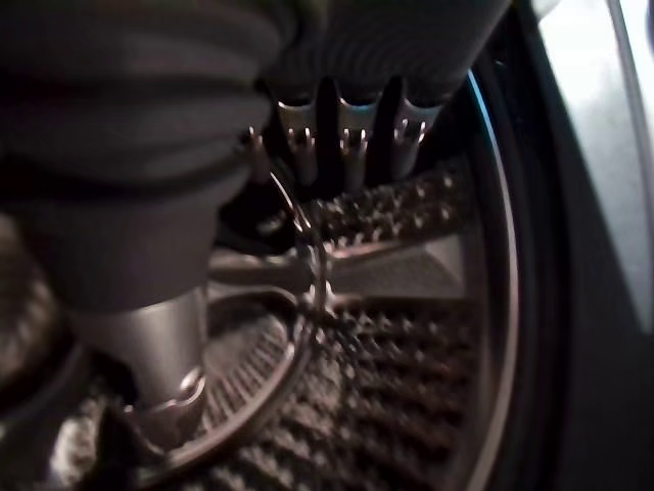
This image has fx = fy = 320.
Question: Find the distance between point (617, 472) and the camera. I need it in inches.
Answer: ~4.6 inches

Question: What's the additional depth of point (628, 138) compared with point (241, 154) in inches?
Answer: ~2.8 inches

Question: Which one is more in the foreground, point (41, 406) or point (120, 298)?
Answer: point (120, 298)

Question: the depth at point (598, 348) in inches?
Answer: ~4.9 inches

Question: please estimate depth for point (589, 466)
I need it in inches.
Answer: ~4.6 inches

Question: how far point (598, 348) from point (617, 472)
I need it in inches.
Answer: ~1.8 inches

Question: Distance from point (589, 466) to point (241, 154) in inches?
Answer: ~6.3 inches

